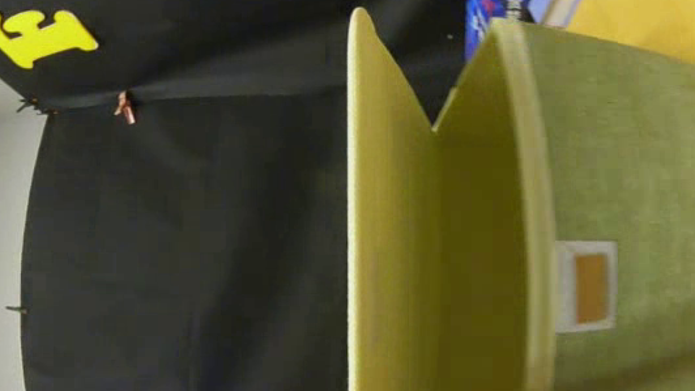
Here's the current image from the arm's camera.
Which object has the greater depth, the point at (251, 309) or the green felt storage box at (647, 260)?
the point at (251, 309)
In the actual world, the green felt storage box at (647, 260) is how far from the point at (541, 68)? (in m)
0.111 metres
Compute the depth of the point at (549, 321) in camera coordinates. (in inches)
6.0 inches
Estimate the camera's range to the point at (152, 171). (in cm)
120.5 centimetres
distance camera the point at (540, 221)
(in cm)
16.0 centimetres
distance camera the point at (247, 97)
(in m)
1.207 metres
